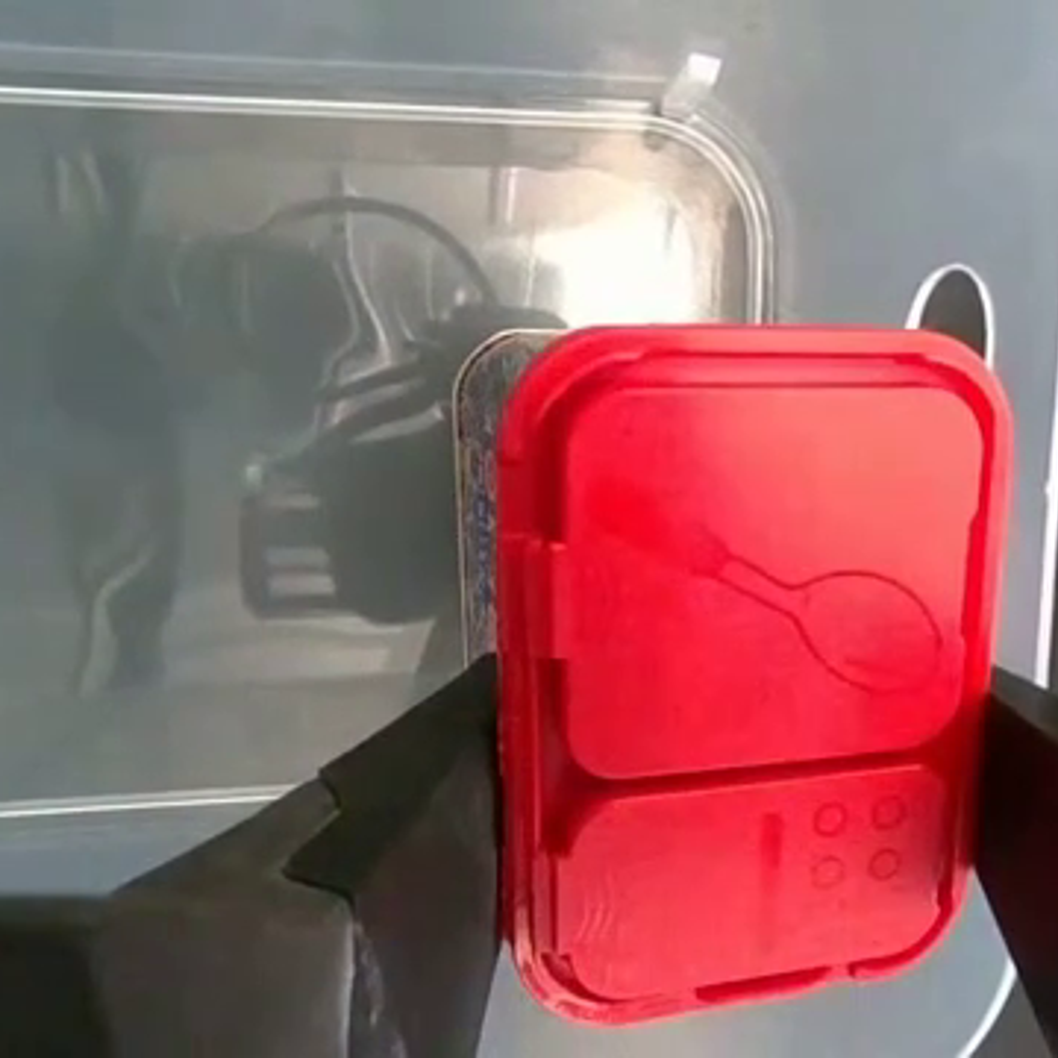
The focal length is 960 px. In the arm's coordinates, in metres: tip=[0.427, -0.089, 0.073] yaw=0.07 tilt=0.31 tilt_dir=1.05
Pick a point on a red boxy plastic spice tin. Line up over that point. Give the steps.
Red boxy plastic spice tin: at (759, 468)
Spot straight below the gripper: (733, 696)
Offset right in the picture ~ -0.005 m, after correcting for the viewing angle (in raw pixels, the point is right of the landing spot)
Offset up in the picture ~ 0.026 m
Picture right, in the arm's axes = (cos(yaw), sin(yaw)) = (cos(0.07), sin(0.07)) = (0.998, 0.070)
Picture up, in the arm's axes = (-sin(yaw), cos(yaw)) = (-0.070, 0.998)
Move = offset right * picture right + offset up * picture up = -0.005 * (0.998, 0.070) + 0.026 * (-0.070, 0.998) = (-0.007, 0.026) m
Target = tip + move = (0.427, -0.089) + (-0.007, 0.026) = (0.420, -0.063) m
Length of the move = sqrt((-0.007)**2 + 0.026**2) = 0.027 m
Lined up to begin with (within 0.02 m)? 0.027 >= 0.02, so no
